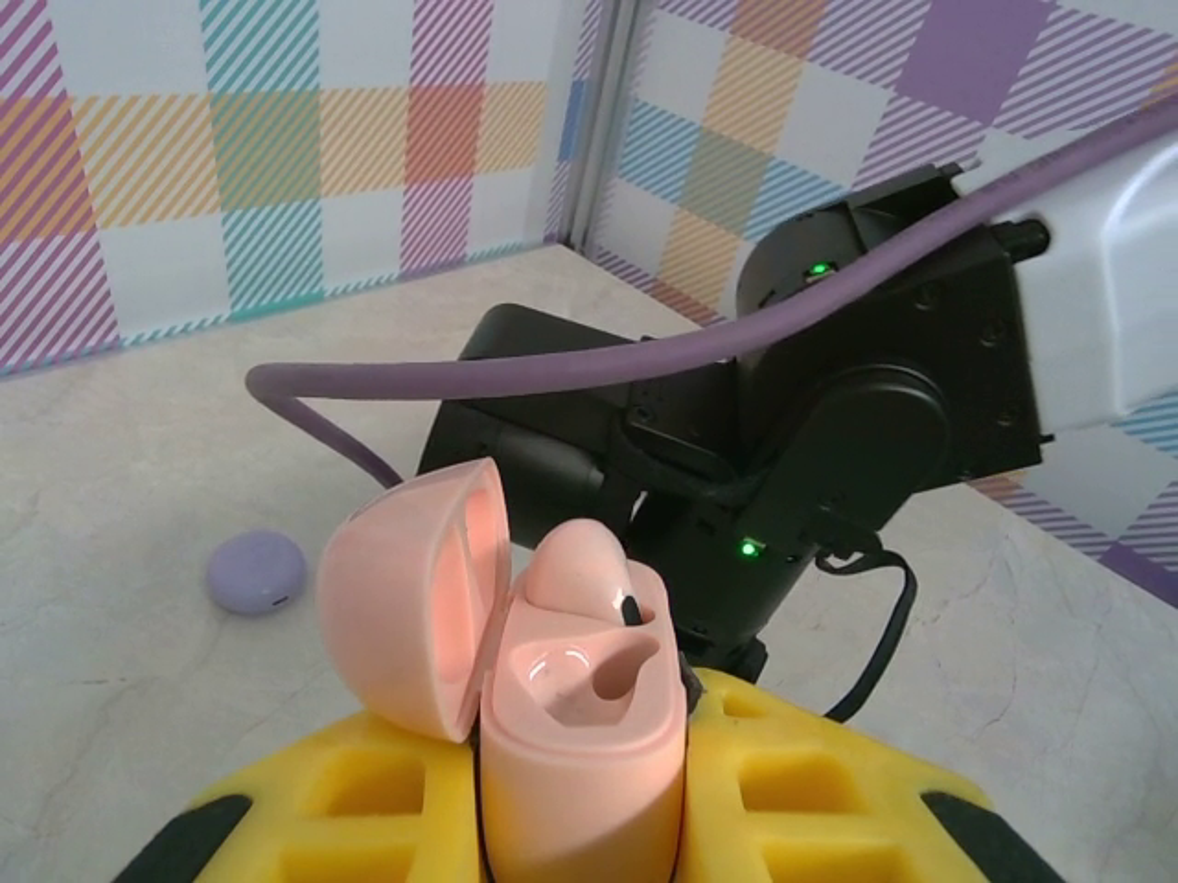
**To get the pink charging case at (586, 734) over to the small purple round disc, would it have to go right or left in the image?**
left

**The pink charging case at (586, 734) is staying where it is; to get the small purple round disc there, must it go farther from the camera or closer to it?**
closer

**Does the small purple round disc measure more than 69 millimetres in width?**
no

